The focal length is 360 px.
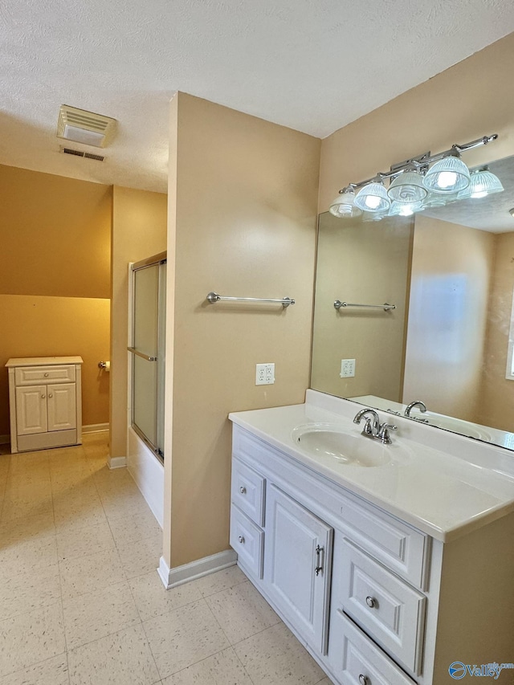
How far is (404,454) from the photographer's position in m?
1.43

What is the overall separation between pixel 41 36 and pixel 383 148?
1.46 meters

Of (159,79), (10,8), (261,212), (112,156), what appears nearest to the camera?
(10,8)

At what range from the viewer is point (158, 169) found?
2584mm

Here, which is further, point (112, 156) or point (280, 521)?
point (112, 156)

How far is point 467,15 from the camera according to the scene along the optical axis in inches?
46.8

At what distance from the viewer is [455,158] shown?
134 cm

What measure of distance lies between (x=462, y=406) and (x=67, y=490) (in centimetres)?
275

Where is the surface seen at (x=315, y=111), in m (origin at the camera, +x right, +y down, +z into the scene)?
(0.29, -1.15, 1.80)

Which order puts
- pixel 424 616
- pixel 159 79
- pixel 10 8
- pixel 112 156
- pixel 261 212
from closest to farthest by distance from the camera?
pixel 424 616
pixel 10 8
pixel 159 79
pixel 261 212
pixel 112 156

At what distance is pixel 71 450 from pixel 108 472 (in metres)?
0.72

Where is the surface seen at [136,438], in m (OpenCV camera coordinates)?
(-0.97, 0.76, 2.90)

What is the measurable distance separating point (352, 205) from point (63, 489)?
2830 millimetres

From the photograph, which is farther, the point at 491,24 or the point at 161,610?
the point at 161,610

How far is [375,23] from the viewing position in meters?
1.24

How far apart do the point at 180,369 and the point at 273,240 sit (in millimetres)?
850

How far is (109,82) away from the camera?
160cm

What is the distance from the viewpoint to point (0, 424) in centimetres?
364

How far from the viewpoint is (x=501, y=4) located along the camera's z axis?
1131 millimetres

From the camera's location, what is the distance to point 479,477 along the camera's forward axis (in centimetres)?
124

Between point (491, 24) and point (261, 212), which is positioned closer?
point (491, 24)

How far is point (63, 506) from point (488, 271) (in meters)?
2.89

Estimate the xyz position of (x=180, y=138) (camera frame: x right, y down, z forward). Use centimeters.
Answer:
(-35, -94, 167)
